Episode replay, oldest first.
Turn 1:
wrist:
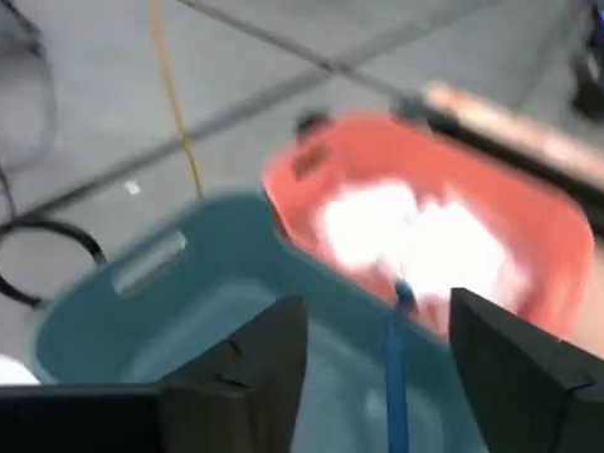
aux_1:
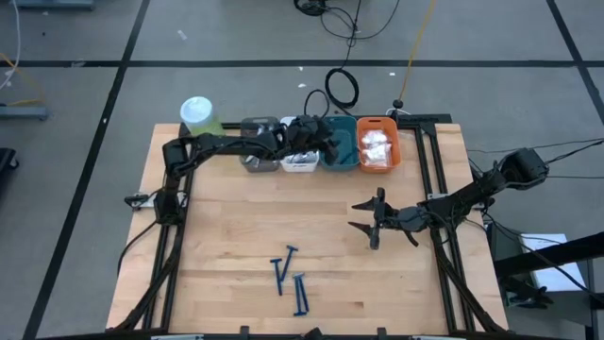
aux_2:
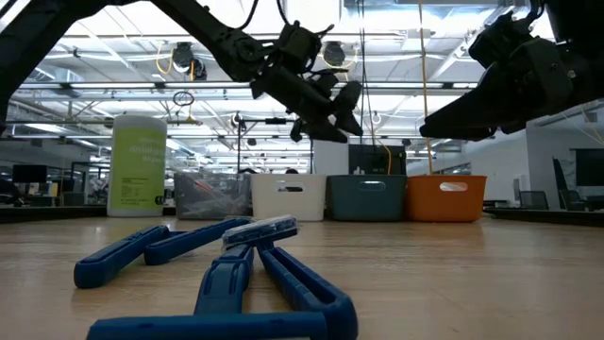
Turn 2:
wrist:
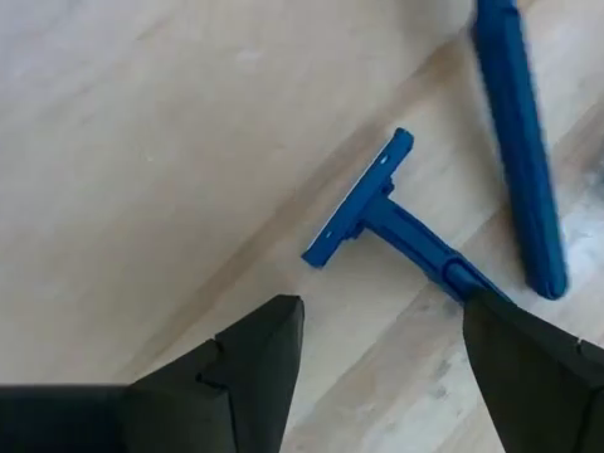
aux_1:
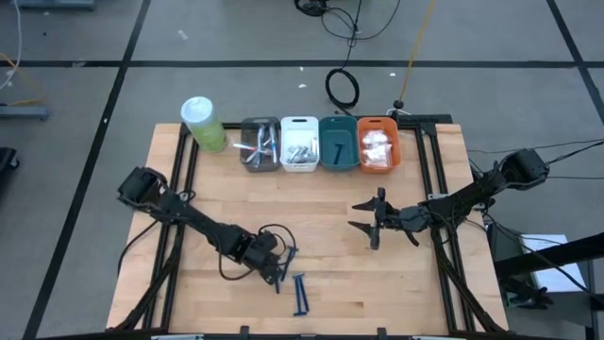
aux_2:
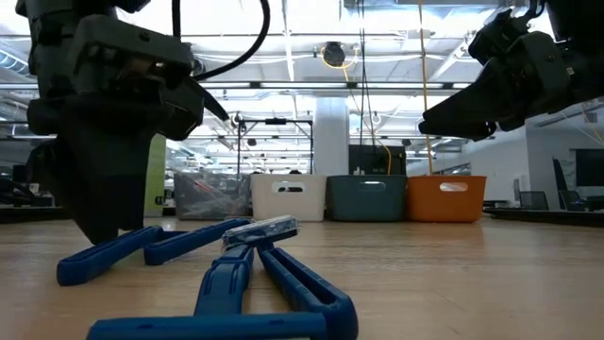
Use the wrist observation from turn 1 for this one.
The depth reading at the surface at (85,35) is 2.4 m.
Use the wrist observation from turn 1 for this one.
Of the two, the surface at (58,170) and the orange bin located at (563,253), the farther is the surface at (58,170).
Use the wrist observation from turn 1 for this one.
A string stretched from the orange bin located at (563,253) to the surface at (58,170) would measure 1.8 m.
